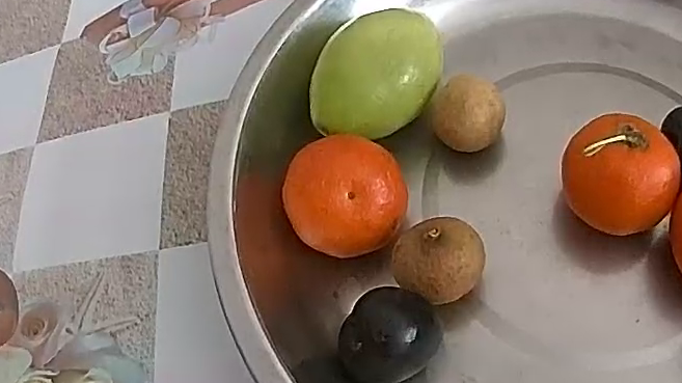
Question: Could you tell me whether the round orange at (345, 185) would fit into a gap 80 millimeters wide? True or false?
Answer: True

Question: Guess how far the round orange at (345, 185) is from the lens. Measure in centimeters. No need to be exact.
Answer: The round orange at (345, 185) sits about 18 centimeters away.

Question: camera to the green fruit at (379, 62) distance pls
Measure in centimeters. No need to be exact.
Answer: Maybe 19 centimeters.

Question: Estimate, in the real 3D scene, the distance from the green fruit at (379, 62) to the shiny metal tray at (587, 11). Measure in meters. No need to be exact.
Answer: Roughly 0.10 meters in a straight line.

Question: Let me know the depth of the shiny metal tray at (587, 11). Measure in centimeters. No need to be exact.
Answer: Looks like 23 centimeters.

